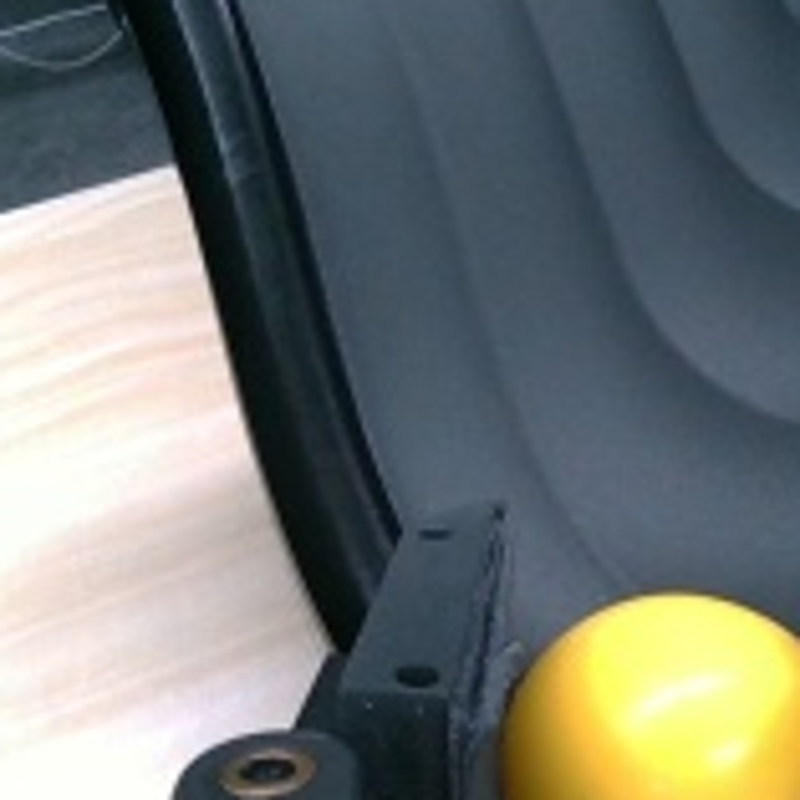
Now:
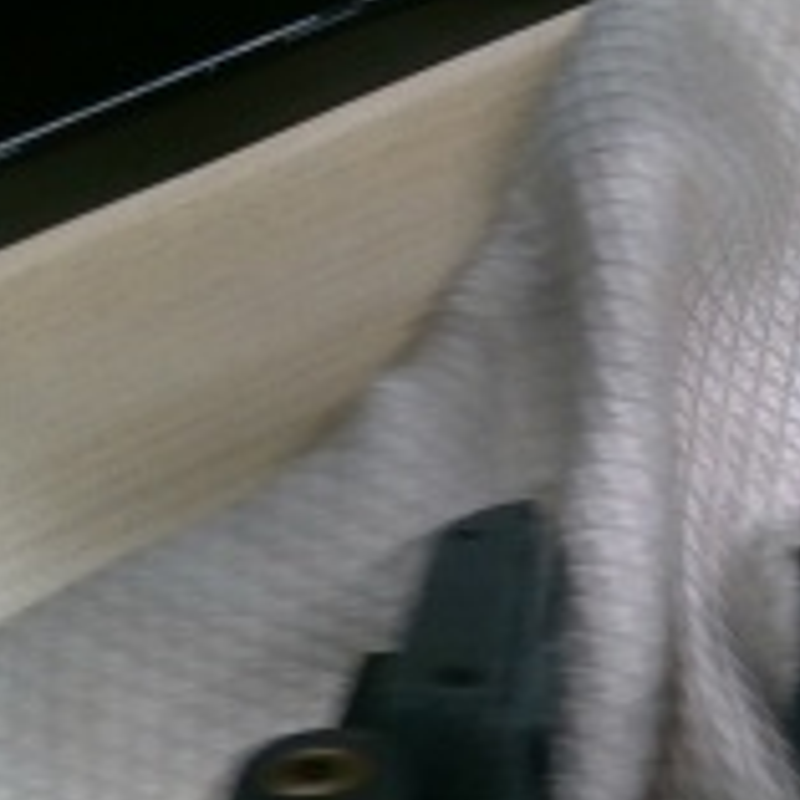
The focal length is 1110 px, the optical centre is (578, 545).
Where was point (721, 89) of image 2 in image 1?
out of view
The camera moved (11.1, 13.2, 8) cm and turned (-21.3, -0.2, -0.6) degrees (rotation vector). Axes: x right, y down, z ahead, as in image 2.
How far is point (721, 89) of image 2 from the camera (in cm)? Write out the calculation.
Same point in image 1: out of view, so can't triangulate
Depth by eye ≈ 11.2 cm
